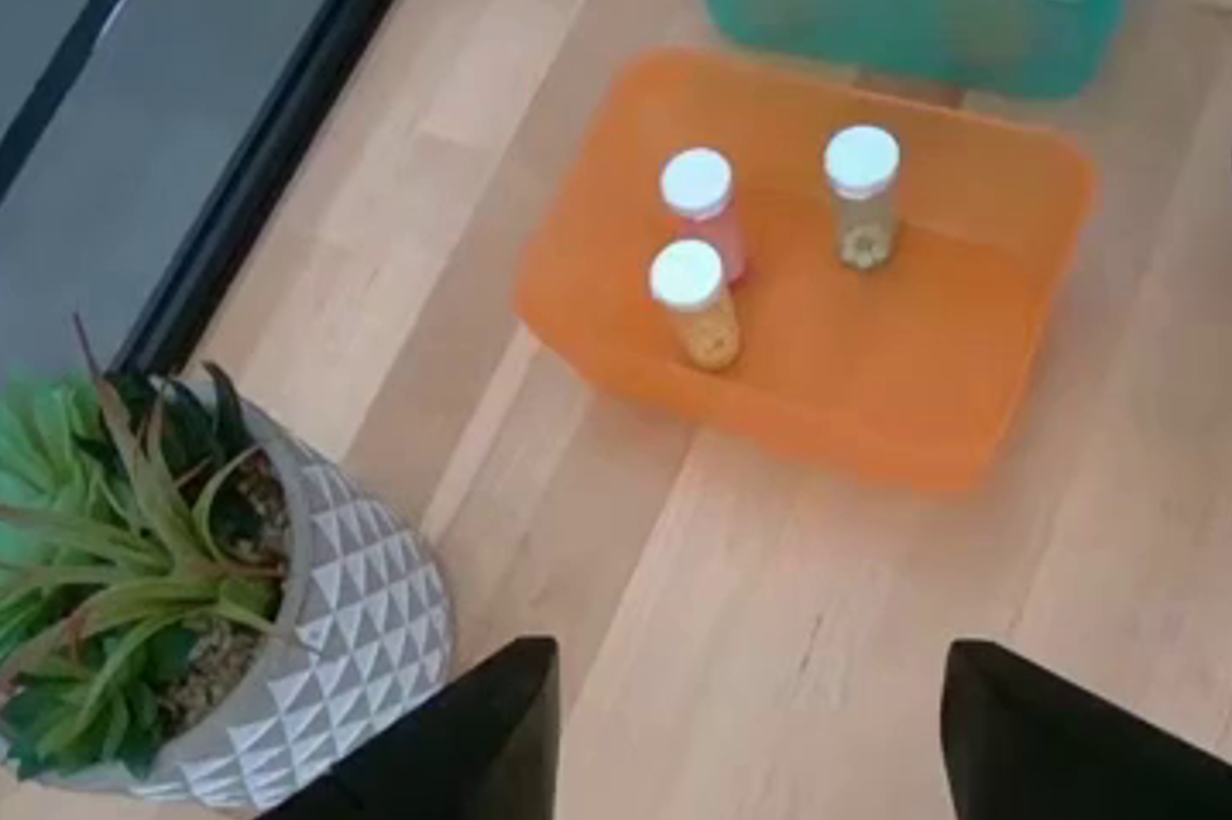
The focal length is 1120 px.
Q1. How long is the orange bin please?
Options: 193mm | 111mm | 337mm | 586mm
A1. 193mm

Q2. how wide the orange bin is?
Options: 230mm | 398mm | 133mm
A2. 133mm

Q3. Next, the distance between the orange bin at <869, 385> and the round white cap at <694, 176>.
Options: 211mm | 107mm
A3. 107mm

